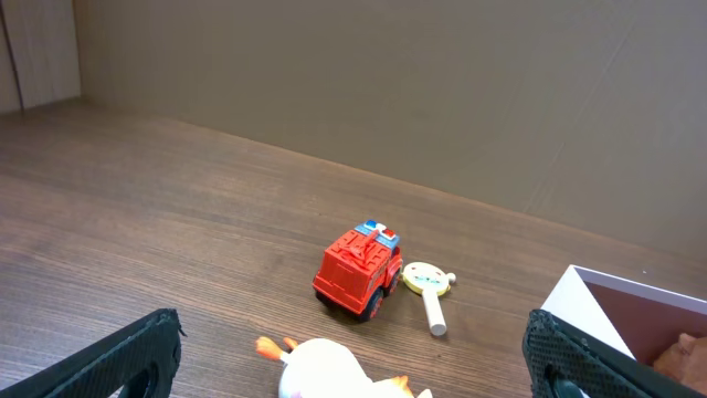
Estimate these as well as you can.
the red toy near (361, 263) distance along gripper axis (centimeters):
17.4
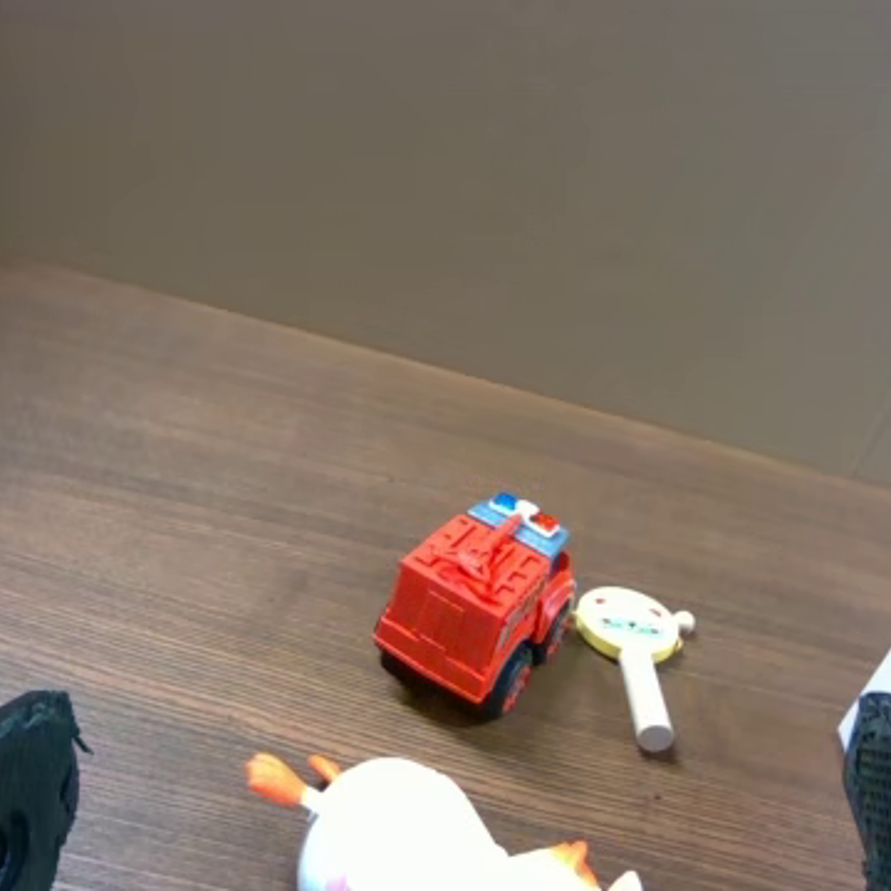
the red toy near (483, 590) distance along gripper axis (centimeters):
17.4
